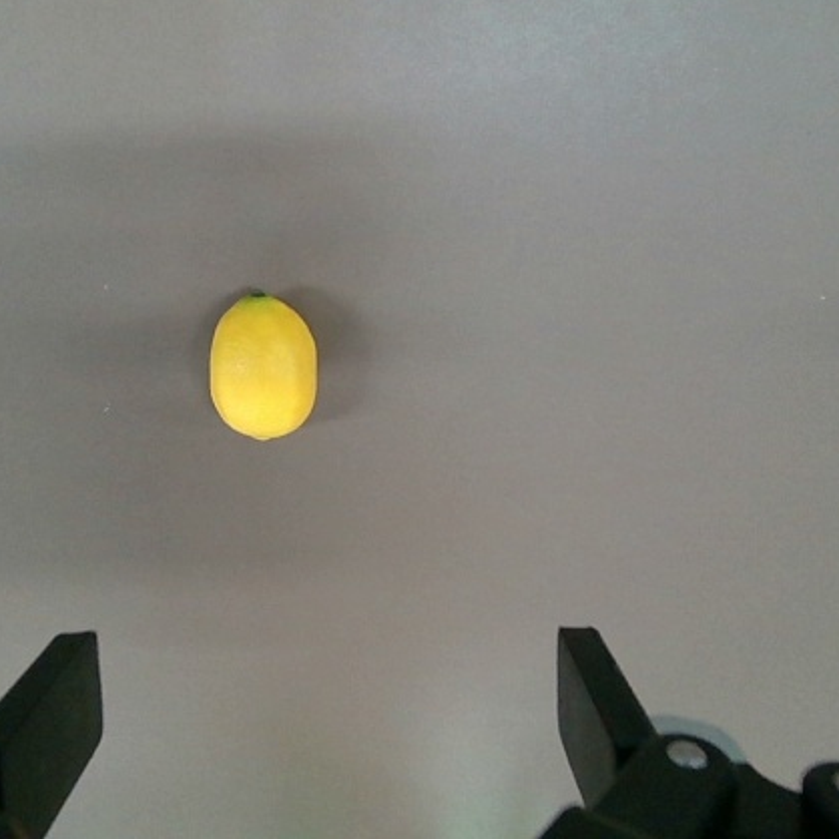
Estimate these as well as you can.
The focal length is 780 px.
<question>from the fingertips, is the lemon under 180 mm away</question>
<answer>no</answer>
